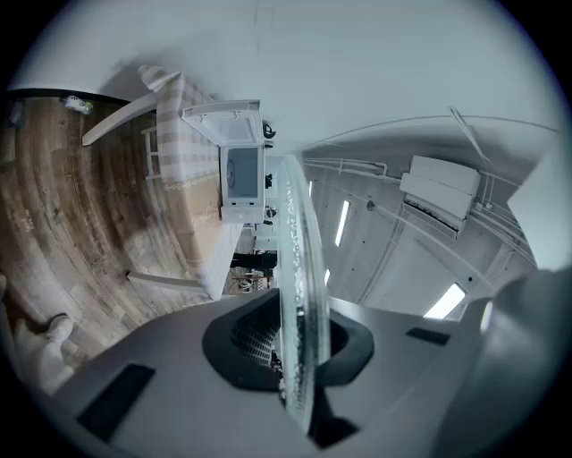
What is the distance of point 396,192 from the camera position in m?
2.33

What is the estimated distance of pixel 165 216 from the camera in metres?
0.40

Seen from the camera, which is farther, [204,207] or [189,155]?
[204,207]

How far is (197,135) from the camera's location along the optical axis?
400 mm

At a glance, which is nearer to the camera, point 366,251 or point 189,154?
point 189,154

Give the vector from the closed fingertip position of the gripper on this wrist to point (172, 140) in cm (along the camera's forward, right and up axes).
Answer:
(18.3, -34.9, 31.2)

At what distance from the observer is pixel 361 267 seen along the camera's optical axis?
137.33 inches

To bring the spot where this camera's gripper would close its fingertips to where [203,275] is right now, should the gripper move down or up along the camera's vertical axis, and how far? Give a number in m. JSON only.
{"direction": "down", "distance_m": 0.170}

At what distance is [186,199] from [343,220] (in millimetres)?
3241

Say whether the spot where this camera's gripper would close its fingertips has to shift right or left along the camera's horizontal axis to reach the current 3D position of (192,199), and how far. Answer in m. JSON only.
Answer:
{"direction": "left", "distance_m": 0.348}

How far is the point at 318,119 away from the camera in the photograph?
1.30 meters

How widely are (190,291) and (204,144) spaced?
0.76m

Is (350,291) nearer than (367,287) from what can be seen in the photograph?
No

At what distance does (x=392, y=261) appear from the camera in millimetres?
2306

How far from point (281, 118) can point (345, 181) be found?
3.58 metres

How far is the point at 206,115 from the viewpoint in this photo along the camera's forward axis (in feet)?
0.97

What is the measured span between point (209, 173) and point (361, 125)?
67.42 inches

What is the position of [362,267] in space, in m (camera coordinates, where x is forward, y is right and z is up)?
(3.449, 2.151, -1.138)

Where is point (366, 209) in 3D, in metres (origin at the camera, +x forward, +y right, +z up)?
(3.330, 2.179, 0.464)

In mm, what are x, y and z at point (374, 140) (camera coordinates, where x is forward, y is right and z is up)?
(1746, 1421, 1398)

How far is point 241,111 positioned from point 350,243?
14.465 feet

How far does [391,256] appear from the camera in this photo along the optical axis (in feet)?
7.72

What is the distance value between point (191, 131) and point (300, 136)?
8.345 feet

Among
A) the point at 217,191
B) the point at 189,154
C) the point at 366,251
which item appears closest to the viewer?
the point at 189,154

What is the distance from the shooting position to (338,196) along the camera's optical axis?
4747 mm

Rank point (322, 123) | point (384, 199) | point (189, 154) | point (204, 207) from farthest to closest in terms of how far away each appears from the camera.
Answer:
1. point (384, 199)
2. point (322, 123)
3. point (204, 207)
4. point (189, 154)

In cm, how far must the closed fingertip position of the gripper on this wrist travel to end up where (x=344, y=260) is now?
482.7
